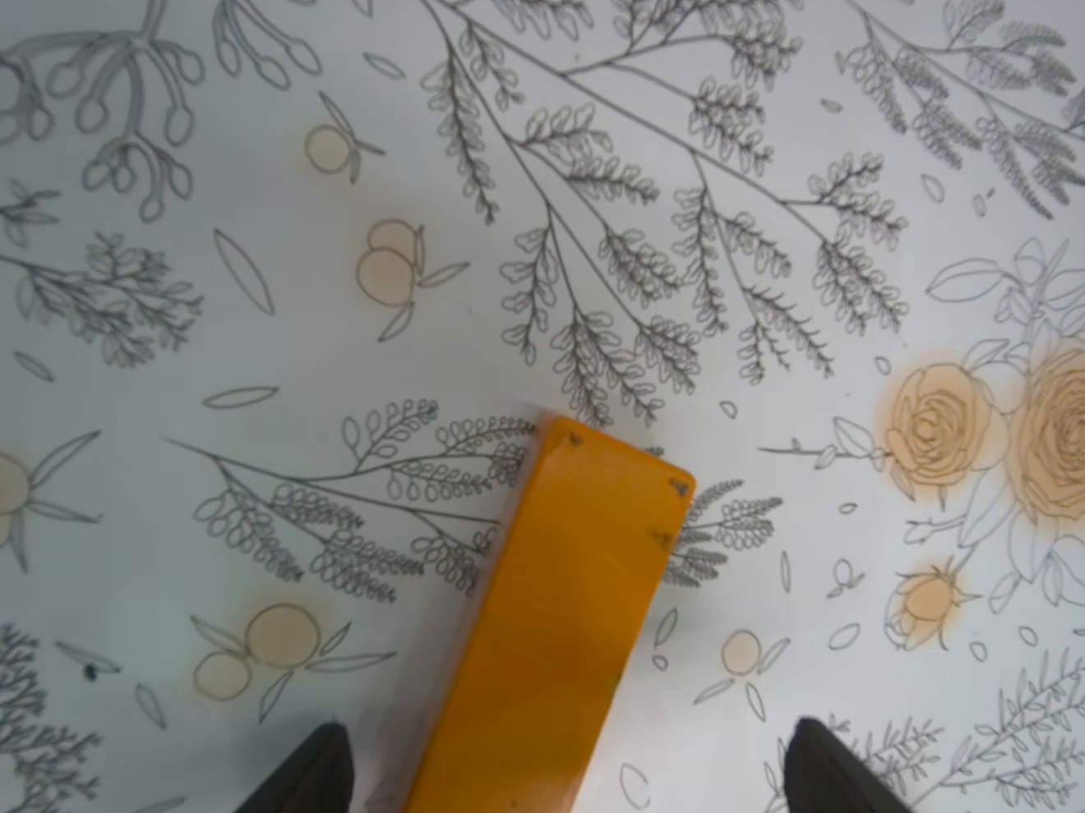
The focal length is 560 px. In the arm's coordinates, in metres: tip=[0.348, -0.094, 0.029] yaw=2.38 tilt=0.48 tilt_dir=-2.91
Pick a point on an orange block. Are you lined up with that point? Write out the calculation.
Orange block: pixel (559, 628)
Where the gripper would land: (560, 746)
Offset right in the image ≈ 0.000 m
Offset up in the image ≈ 0.021 m
Image right, in the arm's axes = (cos(yaw), sin(yaw)) = (cos(2.38), sin(2.38)) = (-0.724, 0.690)
Image up, in the arm's axes = (-sin(yaw), cos(yaw)) = (-0.690, -0.724)
Move = offset right × image right + offset up × image up = 0.000 × (-0.724, 0.690) + 0.021 × (-0.690, -0.724) = (-0.014, -0.015) m
New position = tip + move = (0.348, -0.094) + (-0.014, -0.015) = (0.334, -0.109) m
Distance to move = √((-0.014)² + (-0.015)²) = 0.021 m
Lined up (within 0.02 m)? 0.021 ≥ 0.02, so no
